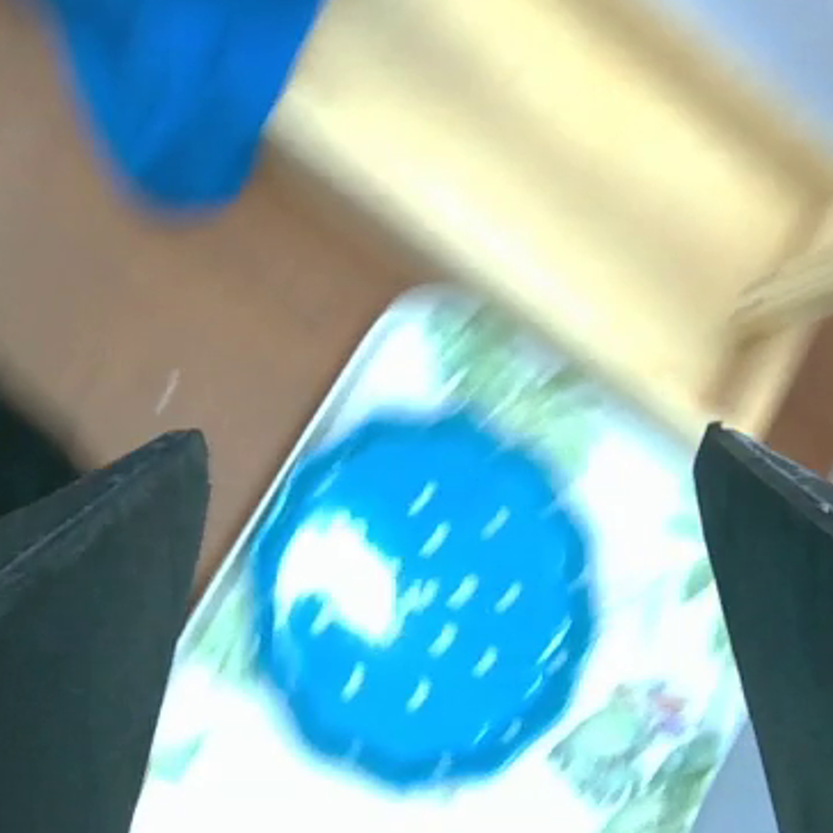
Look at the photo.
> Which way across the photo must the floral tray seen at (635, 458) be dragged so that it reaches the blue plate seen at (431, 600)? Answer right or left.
Left
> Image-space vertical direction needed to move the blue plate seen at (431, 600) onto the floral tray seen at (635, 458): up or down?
Up
